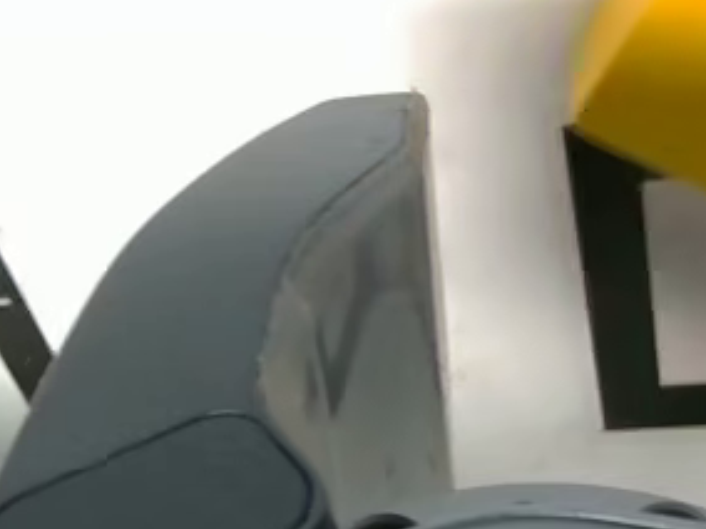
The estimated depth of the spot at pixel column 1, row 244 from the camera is 296 millimeters.
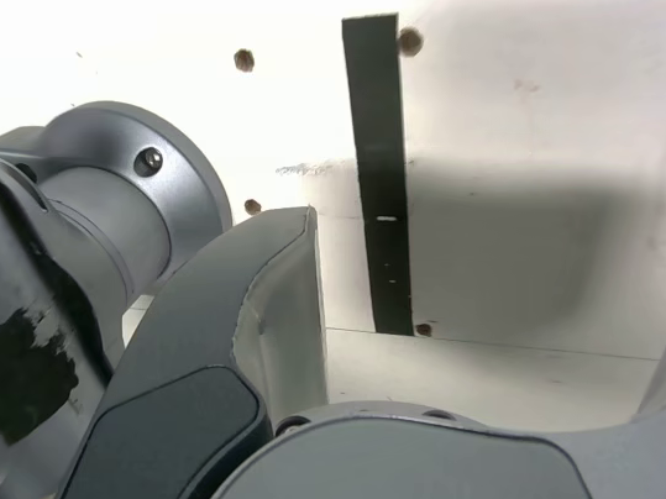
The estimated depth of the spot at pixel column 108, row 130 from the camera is 203 millimeters.
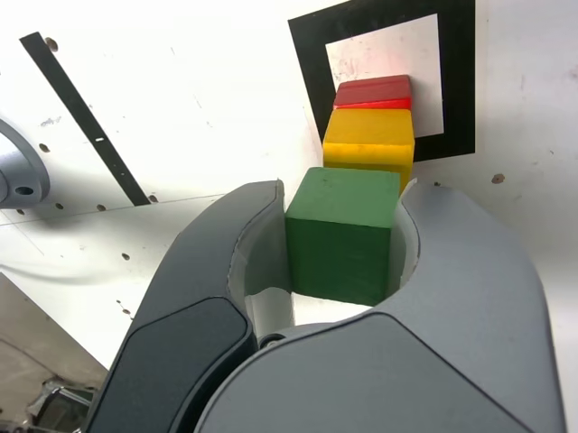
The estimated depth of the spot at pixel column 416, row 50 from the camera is 199 millimeters.
